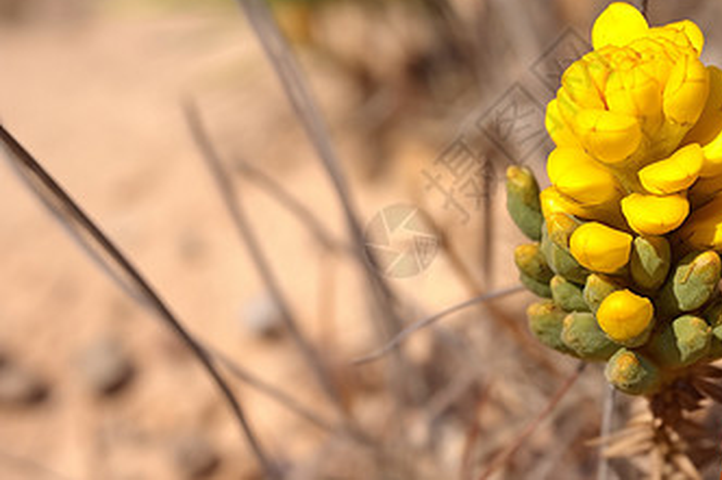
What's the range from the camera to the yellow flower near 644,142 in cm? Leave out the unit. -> 18.8
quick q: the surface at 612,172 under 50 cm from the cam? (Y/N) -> Y
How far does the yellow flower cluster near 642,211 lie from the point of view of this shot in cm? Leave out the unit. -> 18.9
